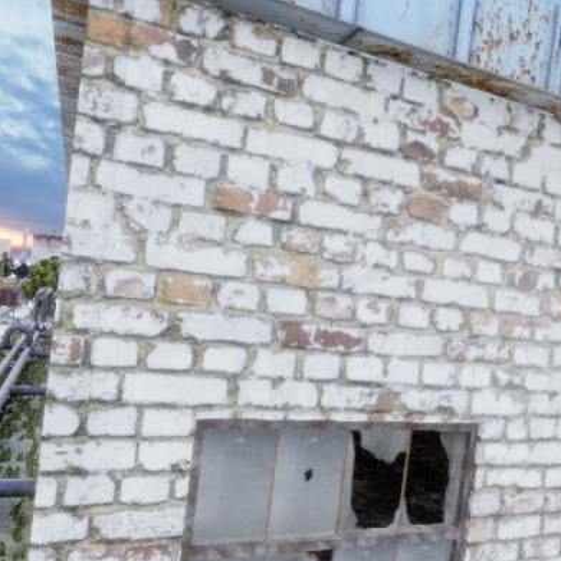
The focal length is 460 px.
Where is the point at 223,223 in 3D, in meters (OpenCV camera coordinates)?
(-0.45, -0.43, 3.53)

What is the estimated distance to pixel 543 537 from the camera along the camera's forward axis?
5110mm

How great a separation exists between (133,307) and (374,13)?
288 cm

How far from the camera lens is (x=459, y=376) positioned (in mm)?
4564

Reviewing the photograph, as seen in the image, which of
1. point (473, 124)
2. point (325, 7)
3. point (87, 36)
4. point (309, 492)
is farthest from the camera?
point (309, 492)

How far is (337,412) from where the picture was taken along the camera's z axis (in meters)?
4.01

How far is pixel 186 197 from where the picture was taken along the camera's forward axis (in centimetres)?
340

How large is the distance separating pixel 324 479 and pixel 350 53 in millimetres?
9508

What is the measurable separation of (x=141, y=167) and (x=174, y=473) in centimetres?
231

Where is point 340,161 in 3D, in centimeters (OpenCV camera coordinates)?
(47, -98, 395)

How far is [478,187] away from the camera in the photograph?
458 centimetres

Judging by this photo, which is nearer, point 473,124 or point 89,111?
point 89,111

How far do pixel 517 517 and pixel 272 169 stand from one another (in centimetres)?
432

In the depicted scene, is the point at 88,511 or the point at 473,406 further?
the point at 473,406

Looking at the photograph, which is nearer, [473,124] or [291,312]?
[291,312]

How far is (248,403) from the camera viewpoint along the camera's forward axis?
3.65m

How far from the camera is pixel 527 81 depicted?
4.37m

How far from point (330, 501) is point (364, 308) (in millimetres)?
7154

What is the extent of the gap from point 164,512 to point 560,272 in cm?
448

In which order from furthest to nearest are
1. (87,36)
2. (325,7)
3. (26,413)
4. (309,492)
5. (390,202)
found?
(26,413)
(309,492)
(390,202)
(325,7)
(87,36)

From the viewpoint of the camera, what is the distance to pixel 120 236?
10.5 ft

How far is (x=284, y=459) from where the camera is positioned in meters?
11.7

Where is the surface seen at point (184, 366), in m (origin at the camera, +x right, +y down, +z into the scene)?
(-0.74, 0.66, 3.43)
